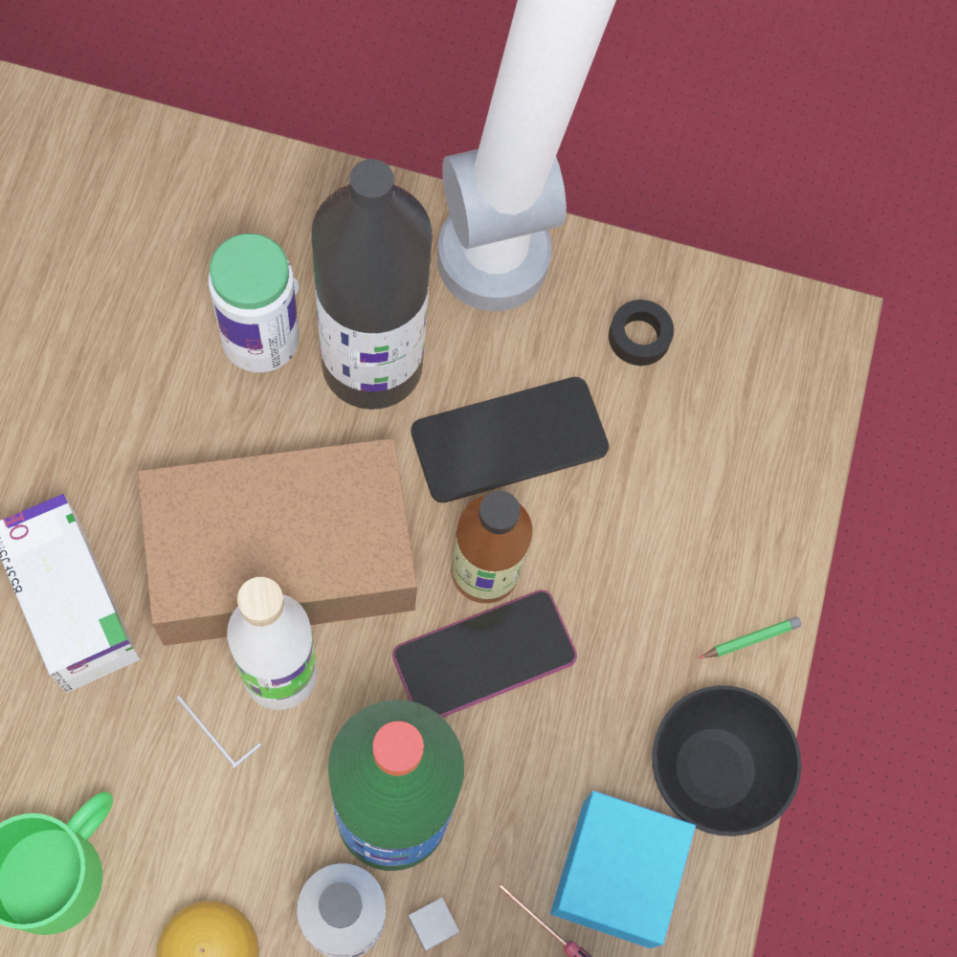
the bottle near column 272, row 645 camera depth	1.09 m.
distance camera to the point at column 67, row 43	2.52 m.
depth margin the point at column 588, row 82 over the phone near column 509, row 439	1.24 m.
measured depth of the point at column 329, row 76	2.53 m.
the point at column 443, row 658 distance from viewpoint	1.26 m.
